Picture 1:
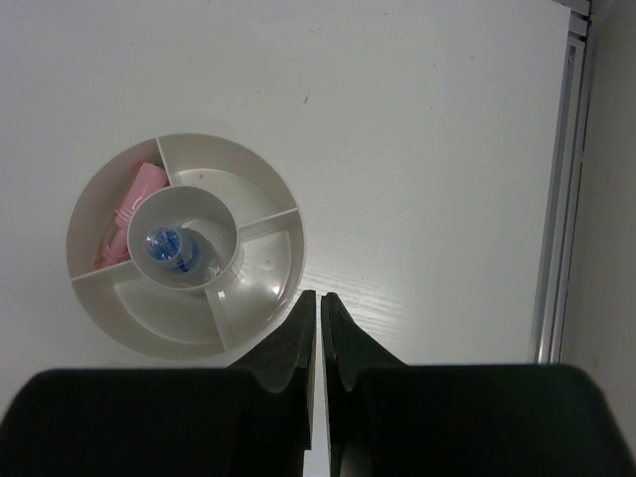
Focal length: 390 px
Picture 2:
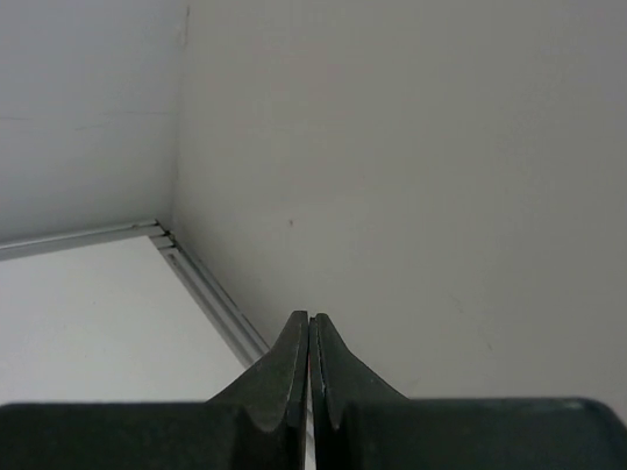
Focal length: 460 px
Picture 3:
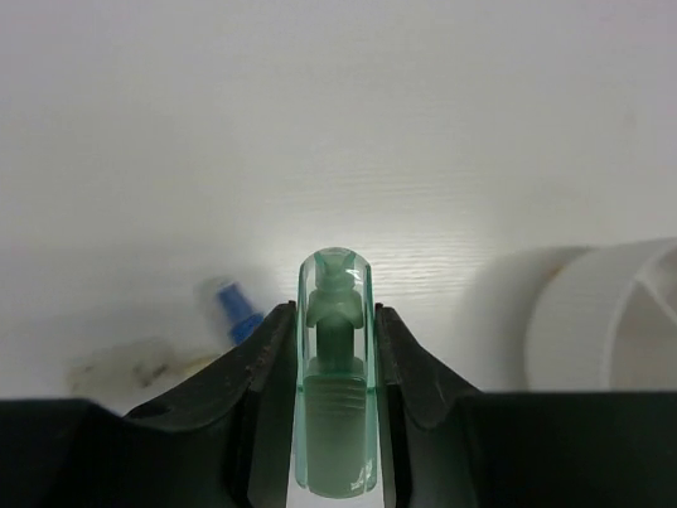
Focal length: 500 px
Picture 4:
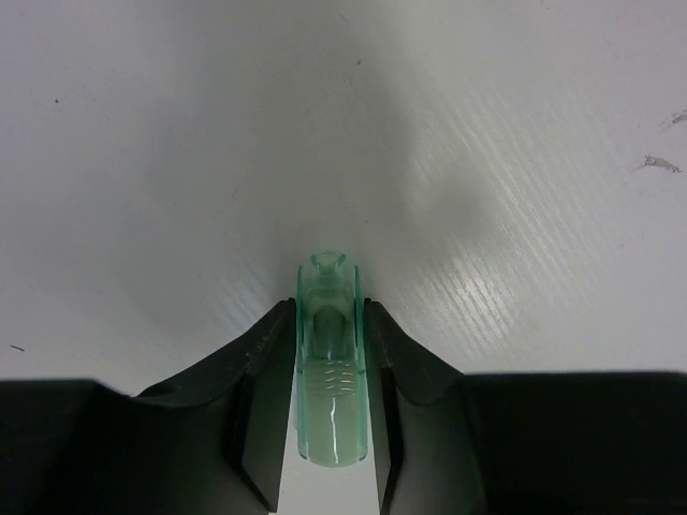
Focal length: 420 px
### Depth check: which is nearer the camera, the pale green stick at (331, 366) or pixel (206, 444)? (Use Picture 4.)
Pixel (206, 444)

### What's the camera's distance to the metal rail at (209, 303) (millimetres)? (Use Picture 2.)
603mm

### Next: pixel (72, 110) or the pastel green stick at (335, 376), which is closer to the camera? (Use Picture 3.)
The pastel green stick at (335, 376)

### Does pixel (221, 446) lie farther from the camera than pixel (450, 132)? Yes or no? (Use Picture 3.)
No

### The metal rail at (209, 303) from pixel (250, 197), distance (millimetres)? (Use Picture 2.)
151mm

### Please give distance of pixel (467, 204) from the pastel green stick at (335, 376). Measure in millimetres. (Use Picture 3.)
213mm

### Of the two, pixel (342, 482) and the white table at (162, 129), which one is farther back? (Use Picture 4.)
Pixel (342, 482)

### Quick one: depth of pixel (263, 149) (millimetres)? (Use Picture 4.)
131mm

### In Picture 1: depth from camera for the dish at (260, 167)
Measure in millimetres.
273mm

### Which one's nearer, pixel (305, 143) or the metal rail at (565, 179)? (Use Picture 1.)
Pixel (305, 143)

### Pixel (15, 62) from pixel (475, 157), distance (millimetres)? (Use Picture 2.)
499mm

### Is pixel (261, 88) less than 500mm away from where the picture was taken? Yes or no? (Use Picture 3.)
Yes

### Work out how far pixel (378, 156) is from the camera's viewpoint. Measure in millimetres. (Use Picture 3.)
318mm

